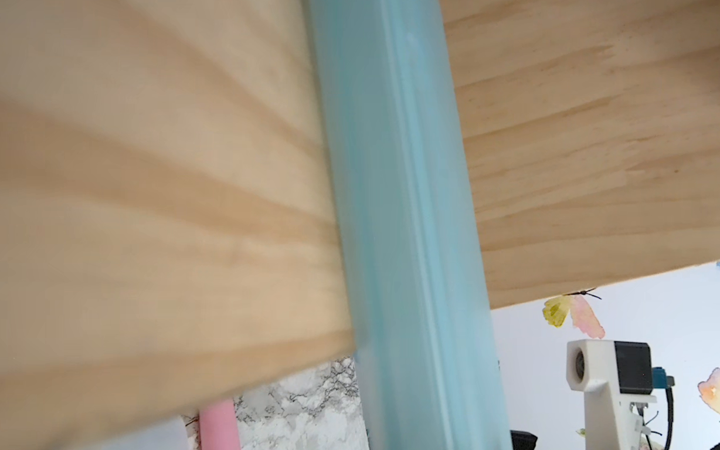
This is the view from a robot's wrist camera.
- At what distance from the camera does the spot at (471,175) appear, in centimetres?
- Approximately 17.4 centimetres.
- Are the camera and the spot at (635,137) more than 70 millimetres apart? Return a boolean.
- True
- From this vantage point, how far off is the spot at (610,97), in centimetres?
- I'd estimate 15.5 centimetres.
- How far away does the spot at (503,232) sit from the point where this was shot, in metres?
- 0.165 metres.
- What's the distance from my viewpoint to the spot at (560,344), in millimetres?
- Approximately 511 millimetres.
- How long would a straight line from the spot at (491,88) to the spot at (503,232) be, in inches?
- It's about 2.4 inches.
